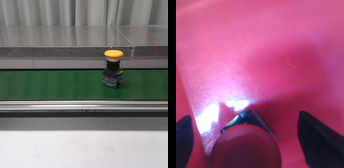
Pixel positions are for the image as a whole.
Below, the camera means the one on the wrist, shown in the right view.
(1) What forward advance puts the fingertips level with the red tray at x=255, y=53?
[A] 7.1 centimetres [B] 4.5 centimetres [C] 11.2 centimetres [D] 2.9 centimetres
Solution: A
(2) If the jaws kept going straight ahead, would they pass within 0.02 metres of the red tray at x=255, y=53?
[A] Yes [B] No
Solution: B
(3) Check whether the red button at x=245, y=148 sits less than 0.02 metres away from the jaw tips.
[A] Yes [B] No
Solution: B
